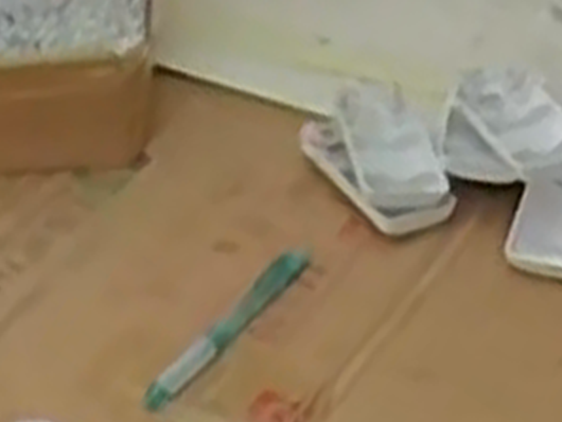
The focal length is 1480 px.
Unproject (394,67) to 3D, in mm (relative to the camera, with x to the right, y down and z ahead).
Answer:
(66, -83, 876)

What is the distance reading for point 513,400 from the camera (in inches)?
26.09

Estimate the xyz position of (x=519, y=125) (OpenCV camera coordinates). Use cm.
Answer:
(11.9, -4.2, 75.2)

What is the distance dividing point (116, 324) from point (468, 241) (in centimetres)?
17.8

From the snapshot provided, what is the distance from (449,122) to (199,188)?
133 mm

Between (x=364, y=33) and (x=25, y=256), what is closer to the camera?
(x=25, y=256)

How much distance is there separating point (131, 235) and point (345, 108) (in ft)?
0.425

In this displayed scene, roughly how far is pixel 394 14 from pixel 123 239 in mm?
255

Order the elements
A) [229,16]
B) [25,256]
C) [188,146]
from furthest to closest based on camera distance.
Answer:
[229,16], [188,146], [25,256]

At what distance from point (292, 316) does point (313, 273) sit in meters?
0.032

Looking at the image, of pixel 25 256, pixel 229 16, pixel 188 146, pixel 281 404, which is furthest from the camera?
pixel 229 16

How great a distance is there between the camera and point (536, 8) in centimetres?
90.6

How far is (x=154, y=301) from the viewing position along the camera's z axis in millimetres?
704

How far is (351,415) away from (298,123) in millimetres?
211

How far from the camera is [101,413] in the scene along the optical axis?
2.135 ft

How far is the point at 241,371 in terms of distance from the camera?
671mm

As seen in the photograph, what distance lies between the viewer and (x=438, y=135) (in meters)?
0.765

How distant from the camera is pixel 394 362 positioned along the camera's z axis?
2.229 feet

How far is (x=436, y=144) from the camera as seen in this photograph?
0.761 metres

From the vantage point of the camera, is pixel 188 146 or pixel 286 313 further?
pixel 188 146

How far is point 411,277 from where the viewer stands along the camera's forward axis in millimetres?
720

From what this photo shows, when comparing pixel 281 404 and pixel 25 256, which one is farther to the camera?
pixel 25 256

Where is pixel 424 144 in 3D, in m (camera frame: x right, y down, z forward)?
(0.073, -0.033, 0.762)
